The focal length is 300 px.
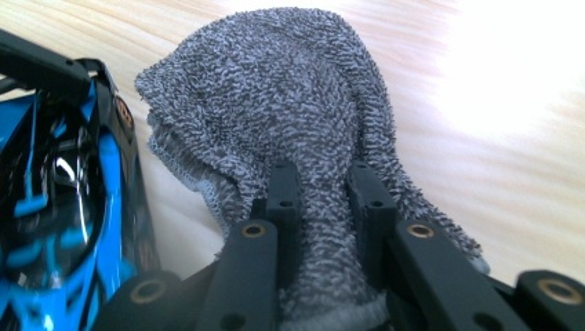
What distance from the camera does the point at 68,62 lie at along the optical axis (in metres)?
0.144

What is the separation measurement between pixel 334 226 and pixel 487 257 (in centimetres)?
9.8

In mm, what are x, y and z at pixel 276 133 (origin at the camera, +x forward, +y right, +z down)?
(95, -5, -10)

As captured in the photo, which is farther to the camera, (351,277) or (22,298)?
(22,298)

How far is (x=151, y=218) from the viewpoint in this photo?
0.149 m

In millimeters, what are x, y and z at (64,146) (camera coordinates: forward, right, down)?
(135, -103, -8)

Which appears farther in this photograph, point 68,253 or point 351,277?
point 68,253

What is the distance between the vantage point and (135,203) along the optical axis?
0.136 meters

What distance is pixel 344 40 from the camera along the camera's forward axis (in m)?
0.112

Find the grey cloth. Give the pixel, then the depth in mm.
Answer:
[276,88], 99 mm

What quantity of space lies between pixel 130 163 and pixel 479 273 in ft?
0.491

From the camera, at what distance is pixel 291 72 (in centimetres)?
10.1

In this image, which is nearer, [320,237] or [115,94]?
[320,237]

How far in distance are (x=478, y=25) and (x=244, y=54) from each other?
0.191 m

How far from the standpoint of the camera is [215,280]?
53mm

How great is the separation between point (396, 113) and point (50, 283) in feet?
0.599

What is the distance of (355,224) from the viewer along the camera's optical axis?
0.079m

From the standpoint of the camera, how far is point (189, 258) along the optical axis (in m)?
0.140
